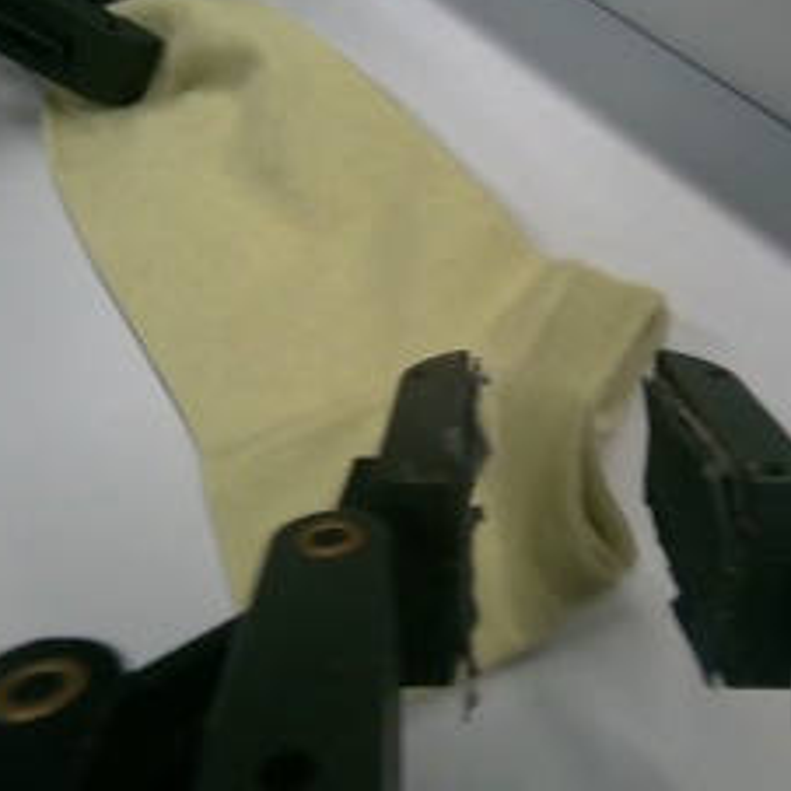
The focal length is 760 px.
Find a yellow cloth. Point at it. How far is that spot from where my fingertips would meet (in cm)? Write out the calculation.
Where the fingertips would meet: at (556, 414), depth ≈ 11.2 cm
Yellow cloth: at (309, 257), depth ≈ 17.4 cm
Ahead = object depth - fingertip depth = 17.4 - 11.2 = 6.2 cm
Right of the fingertips ≈ -5.1 cm
Down from the fingertips ≈ -3.2 cm
Total distance = √(ahead² + right² + down²) = √(6.2² + (-5.1)² + (-3.2)²) = 8.6 cm
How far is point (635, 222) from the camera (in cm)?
17.6
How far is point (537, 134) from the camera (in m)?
0.192
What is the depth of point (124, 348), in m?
0.173
